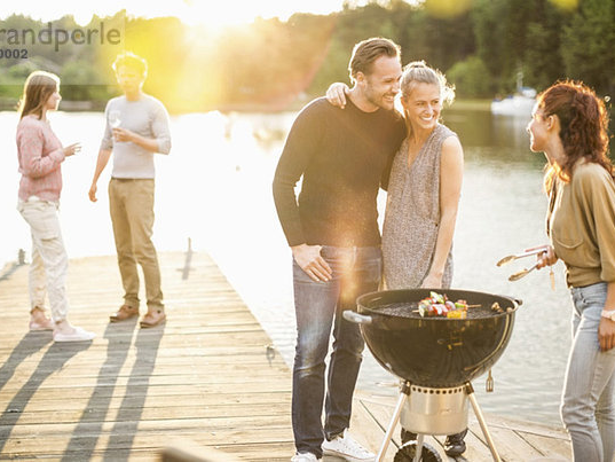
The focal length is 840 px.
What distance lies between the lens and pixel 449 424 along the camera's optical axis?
2947 mm

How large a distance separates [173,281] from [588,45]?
69649 millimetres

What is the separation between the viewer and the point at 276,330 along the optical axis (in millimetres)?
9020

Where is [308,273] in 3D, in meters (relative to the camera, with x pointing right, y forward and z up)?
(0.00, 3.31, -0.17)

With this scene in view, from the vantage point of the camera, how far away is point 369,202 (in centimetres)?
341

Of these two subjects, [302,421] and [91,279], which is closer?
[302,421]

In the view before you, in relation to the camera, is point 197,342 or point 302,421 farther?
point 197,342

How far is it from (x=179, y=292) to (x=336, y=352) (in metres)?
3.81

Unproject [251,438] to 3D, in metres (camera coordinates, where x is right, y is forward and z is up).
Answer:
(-0.25, 3.83, -0.94)

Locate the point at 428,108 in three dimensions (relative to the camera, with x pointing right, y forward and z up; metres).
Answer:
(0.46, 3.18, 0.46)

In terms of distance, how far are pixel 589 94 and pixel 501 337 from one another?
0.86m

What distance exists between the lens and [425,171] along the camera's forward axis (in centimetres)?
327

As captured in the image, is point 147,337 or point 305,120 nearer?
point 305,120

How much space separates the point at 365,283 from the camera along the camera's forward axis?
3418 mm

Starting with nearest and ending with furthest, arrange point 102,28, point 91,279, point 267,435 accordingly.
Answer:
point 267,435, point 91,279, point 102,28

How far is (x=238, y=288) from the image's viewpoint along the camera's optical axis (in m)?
11.2

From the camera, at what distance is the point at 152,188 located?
18.8 feet

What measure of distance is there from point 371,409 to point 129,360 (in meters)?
1.63

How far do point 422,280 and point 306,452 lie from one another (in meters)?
0.86

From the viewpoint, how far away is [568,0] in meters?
79.9

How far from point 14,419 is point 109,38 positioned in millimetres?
63256

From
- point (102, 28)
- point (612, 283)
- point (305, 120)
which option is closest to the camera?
point (612, 283)

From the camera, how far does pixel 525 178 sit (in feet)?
84.2
